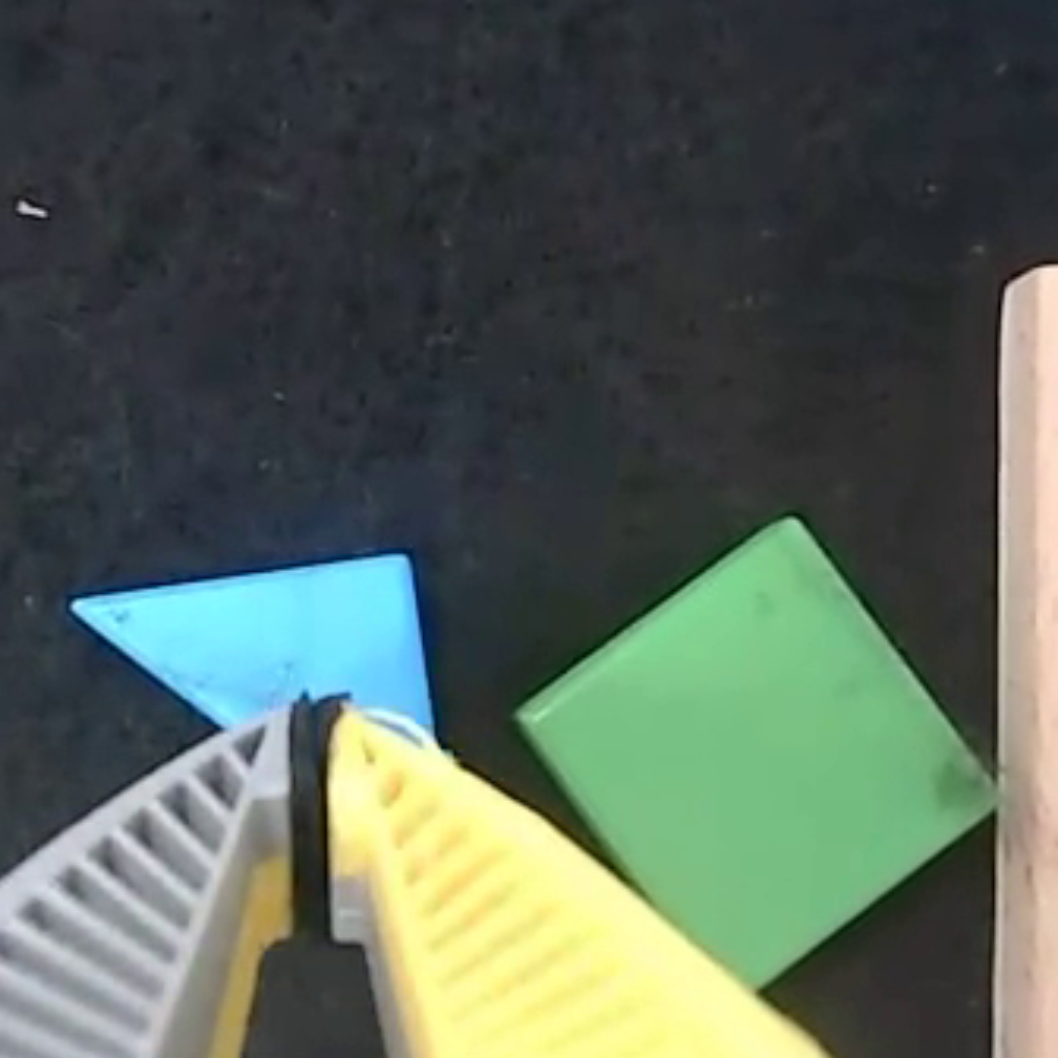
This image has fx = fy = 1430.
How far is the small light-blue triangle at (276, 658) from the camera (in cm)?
14.5
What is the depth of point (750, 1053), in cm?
8.5
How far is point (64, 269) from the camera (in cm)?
15.2
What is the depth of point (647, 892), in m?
0.14
